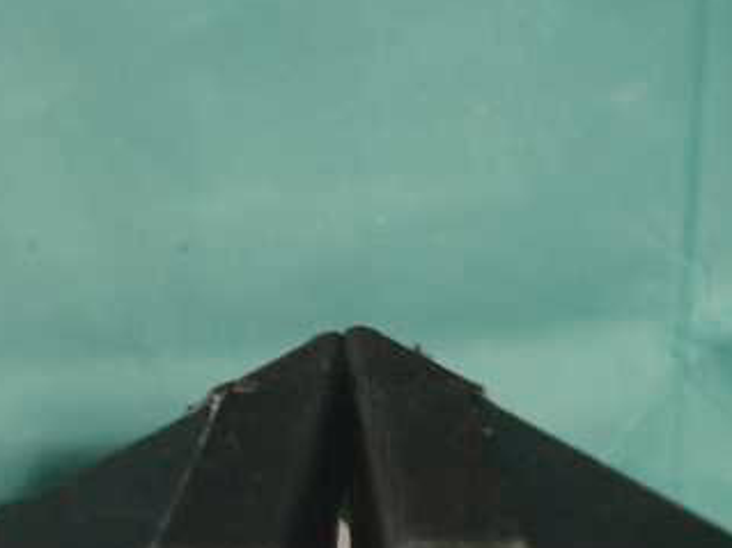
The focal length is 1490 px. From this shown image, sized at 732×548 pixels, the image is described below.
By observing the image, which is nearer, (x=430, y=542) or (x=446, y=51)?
(x=430, y=542)

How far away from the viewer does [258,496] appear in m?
0.095

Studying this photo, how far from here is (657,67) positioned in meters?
0.292

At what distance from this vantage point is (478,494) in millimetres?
95

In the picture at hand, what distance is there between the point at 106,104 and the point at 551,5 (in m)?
0.087

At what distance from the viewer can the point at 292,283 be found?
0.300 metres

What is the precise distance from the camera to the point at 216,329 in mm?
302

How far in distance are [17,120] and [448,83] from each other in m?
0.083

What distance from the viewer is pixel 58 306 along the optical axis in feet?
0.978

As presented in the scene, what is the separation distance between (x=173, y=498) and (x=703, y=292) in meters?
0.230

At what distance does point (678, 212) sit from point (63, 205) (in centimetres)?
12.3

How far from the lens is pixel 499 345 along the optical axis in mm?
308

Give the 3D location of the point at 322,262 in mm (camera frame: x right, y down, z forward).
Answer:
(-9, -2, 299)

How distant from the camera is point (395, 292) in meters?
0.303

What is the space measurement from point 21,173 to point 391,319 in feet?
0.259

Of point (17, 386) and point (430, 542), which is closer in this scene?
point (430, 542)

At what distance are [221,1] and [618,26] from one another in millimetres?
76

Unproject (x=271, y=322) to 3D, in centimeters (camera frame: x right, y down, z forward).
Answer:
(-1.9, 1.0, 30.3)

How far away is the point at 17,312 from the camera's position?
29.8 centimetres

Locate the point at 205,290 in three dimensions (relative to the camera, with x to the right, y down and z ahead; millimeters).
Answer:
(-32, 3, 299)
